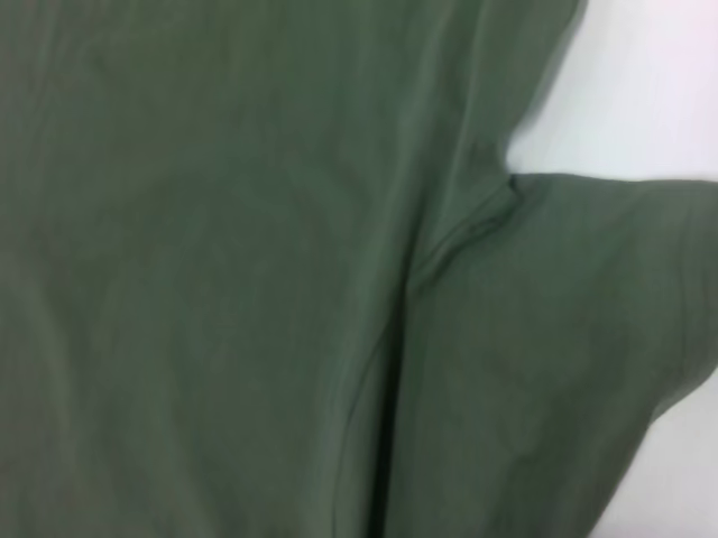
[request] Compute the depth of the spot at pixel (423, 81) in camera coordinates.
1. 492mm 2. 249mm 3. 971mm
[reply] 2
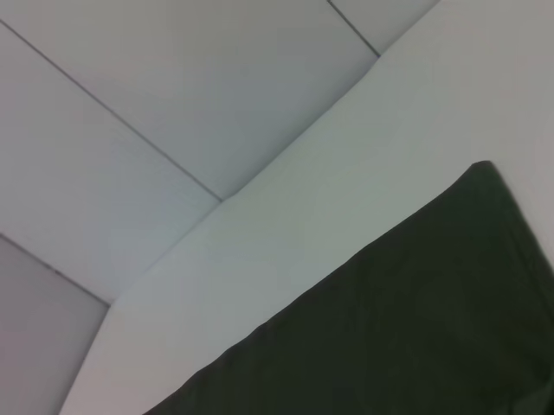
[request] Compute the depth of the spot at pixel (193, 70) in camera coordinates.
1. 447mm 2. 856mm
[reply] 2
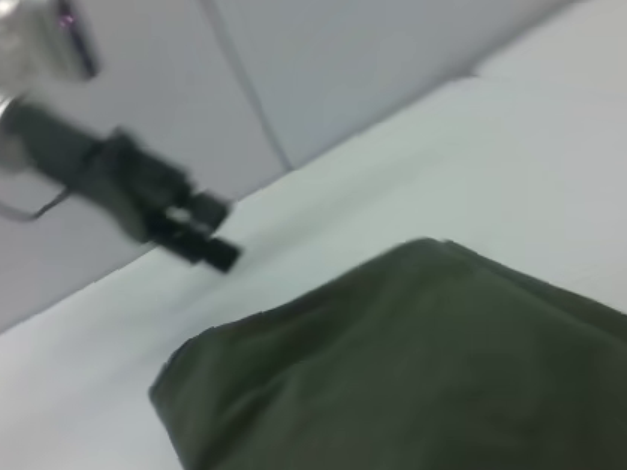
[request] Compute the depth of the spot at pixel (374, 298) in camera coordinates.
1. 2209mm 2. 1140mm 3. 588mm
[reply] 3
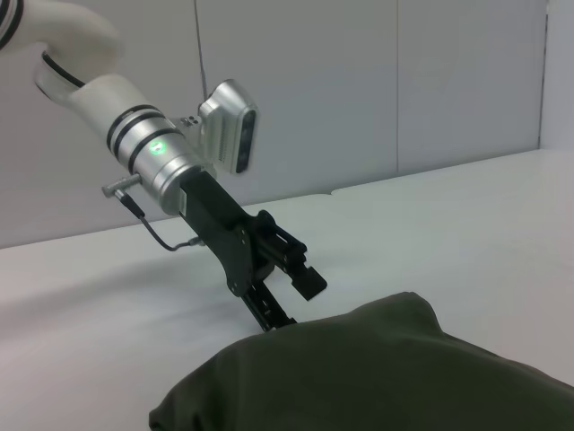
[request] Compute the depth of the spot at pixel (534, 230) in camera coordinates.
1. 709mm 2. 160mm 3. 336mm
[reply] 1
